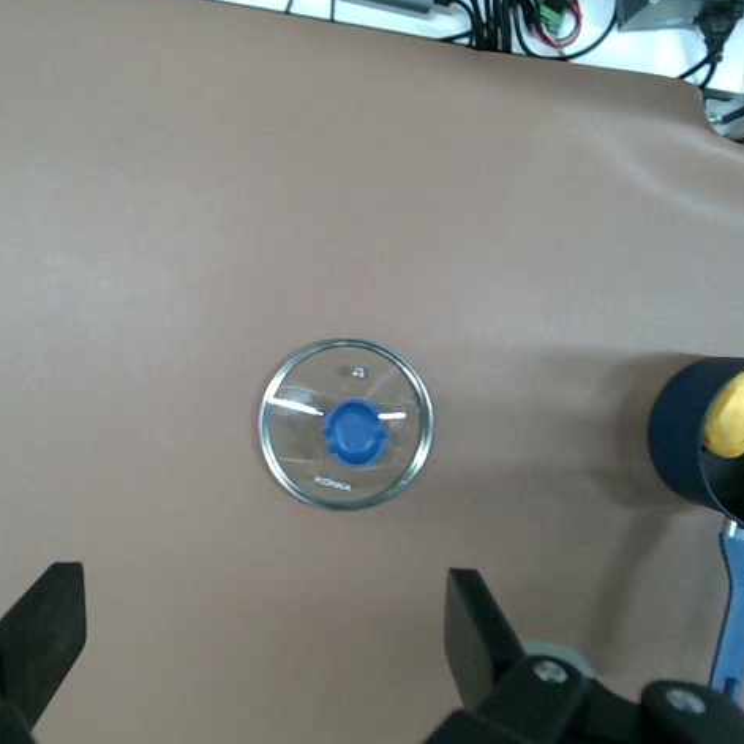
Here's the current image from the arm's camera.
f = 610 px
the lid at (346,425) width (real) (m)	0.173
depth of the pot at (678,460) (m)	0.593
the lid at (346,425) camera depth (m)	0.564
